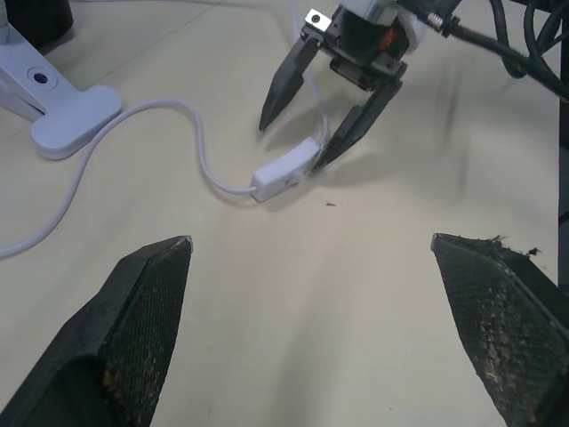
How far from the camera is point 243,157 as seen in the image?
0.267m

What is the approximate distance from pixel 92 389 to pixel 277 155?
0.232 meters

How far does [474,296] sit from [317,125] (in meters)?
0.239

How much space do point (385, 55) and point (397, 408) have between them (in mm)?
211

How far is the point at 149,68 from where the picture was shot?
31.9 centimetres

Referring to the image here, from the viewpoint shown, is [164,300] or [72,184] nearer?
[164,300]

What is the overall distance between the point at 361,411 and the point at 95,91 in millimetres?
309

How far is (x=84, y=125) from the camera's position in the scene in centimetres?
27.4

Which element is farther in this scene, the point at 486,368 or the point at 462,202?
the point at 462,202

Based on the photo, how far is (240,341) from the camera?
0.193m

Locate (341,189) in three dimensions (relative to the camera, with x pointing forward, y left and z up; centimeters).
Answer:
(26.7, -4.3, 1.9)

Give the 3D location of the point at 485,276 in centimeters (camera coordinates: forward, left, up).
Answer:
(7.5, -4.4, -1.3)

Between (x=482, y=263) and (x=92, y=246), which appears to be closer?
(x=482, y=263)

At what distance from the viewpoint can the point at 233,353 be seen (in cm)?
18.8

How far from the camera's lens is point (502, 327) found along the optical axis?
2.75 inches

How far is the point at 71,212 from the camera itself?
0.777 feet

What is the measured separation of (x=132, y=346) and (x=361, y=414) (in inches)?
6.41

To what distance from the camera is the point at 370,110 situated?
0.787 feet

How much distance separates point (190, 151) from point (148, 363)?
22.1 cm

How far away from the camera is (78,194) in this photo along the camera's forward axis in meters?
0.247

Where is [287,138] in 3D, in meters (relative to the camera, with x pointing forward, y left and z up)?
(0.287, -0.002, 0.063)
